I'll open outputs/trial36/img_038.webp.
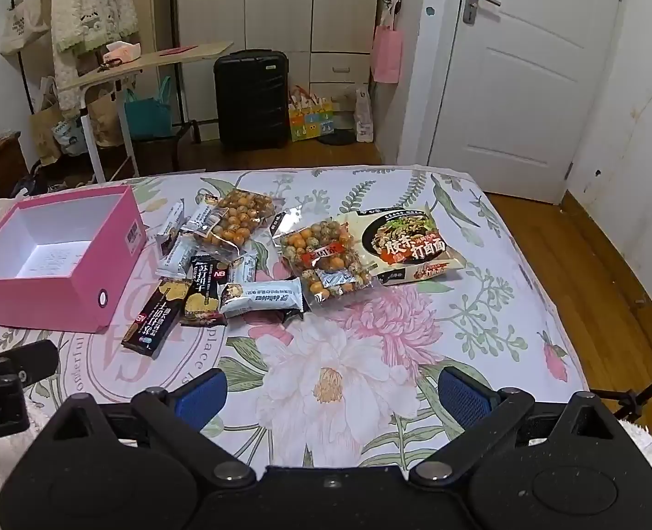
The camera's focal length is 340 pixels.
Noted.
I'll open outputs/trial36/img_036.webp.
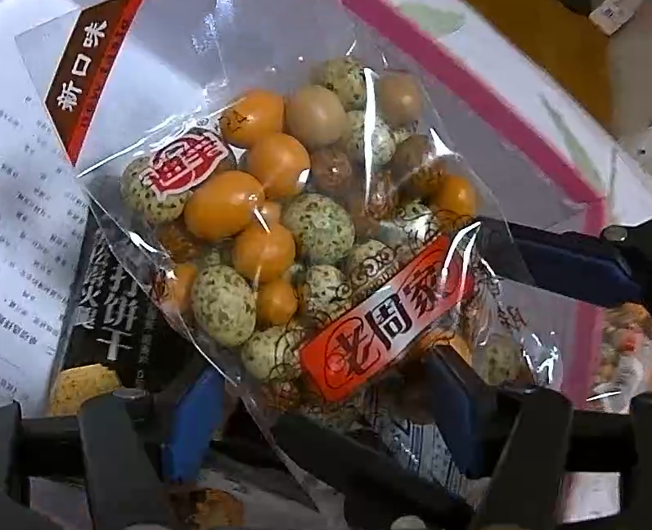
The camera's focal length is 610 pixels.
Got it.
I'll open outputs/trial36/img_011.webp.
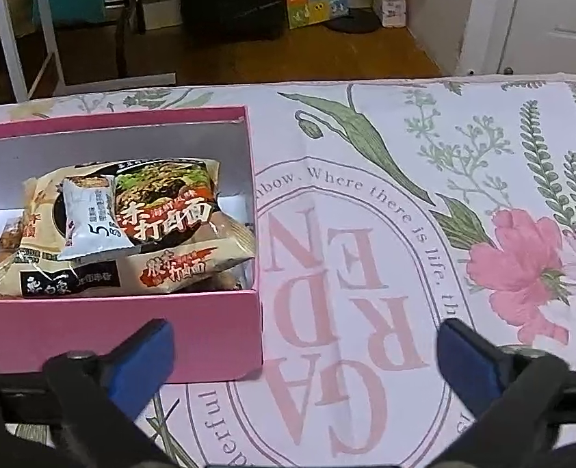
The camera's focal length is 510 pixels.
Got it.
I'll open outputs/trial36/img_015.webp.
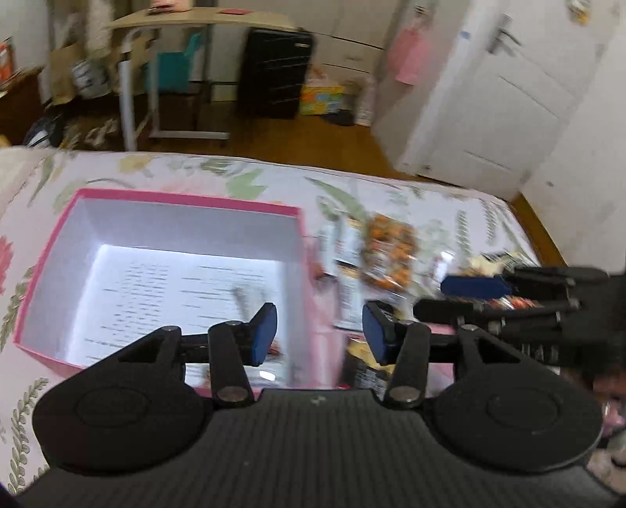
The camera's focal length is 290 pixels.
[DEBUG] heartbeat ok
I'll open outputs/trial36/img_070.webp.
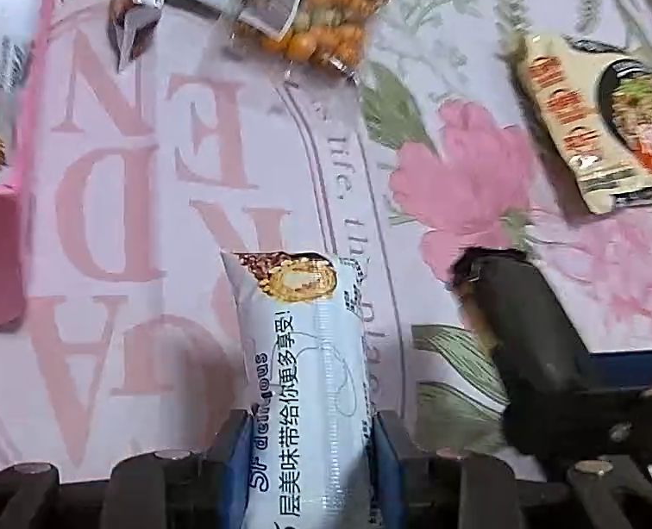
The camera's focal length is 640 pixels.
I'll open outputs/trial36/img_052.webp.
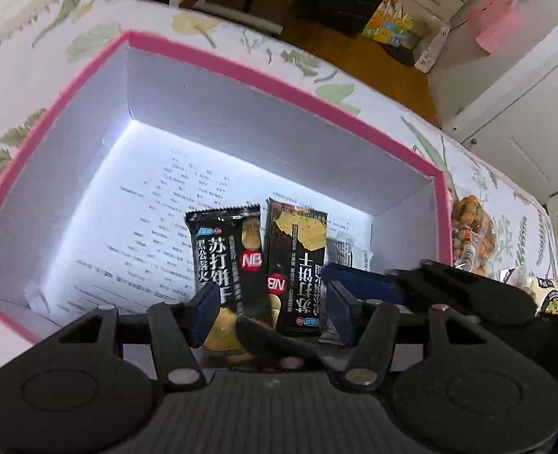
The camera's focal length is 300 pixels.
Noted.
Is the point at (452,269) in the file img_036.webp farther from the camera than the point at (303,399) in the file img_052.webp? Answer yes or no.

Yes.

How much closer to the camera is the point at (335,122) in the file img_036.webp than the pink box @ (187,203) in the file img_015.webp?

15 cm.

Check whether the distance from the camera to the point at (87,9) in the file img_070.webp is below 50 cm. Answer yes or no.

Yes.

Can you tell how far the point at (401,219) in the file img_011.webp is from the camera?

48 cm.

